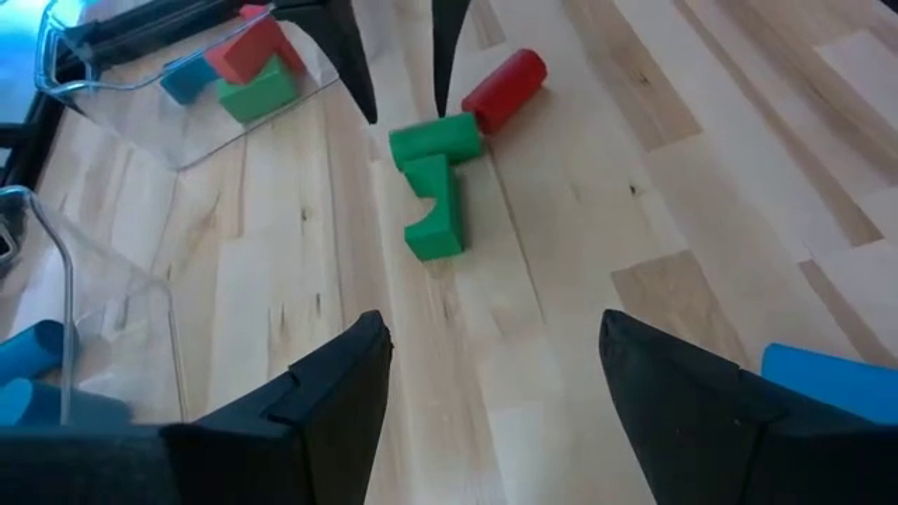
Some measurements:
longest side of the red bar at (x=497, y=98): 7 centimeters
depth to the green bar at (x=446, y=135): 30 centimeters
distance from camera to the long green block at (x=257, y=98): 39 centimeters
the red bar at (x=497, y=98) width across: 3 centimeters
